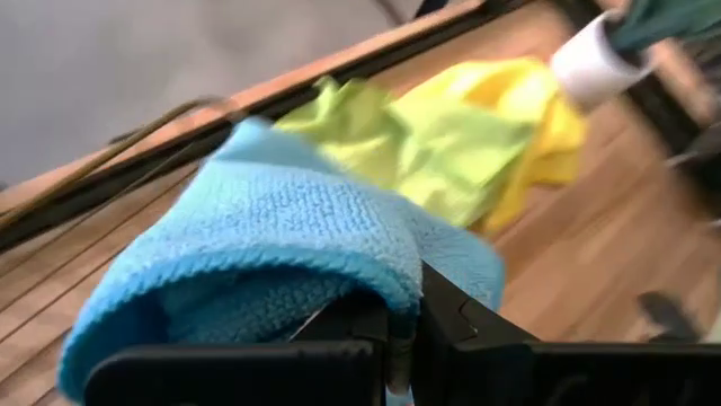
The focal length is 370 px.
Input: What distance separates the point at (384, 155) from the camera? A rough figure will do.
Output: It's about 367mm away.
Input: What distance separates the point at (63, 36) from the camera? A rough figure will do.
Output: It's about 897mm away.
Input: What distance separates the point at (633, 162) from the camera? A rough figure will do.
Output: It's about 499mm away.
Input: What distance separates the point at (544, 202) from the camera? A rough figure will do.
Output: It's about 434mm away.
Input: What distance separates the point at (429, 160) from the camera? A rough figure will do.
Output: It's about 359mm away.
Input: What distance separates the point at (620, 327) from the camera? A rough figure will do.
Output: It's about 415mm away.
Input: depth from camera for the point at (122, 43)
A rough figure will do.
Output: Close to 933mm.
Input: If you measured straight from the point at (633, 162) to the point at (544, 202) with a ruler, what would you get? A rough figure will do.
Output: About 178mm apart.
